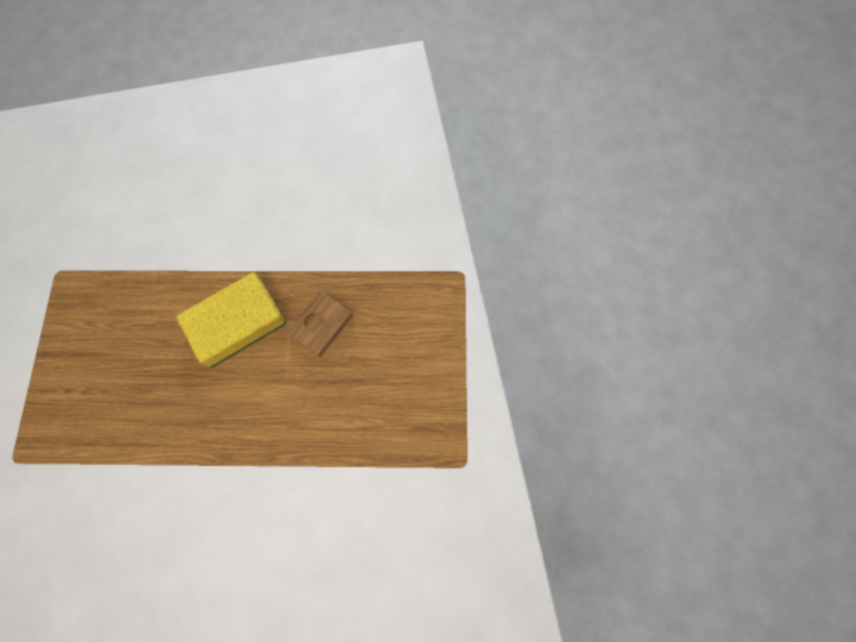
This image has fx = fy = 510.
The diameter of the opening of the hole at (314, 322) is 1.0 inches.
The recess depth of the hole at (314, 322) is 0.2 inches.
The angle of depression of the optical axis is 74 degrees.
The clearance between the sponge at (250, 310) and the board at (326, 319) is 0.6 inches.
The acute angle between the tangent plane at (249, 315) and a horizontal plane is 0 degrees.
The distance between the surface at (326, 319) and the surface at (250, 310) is 3.8 inches.
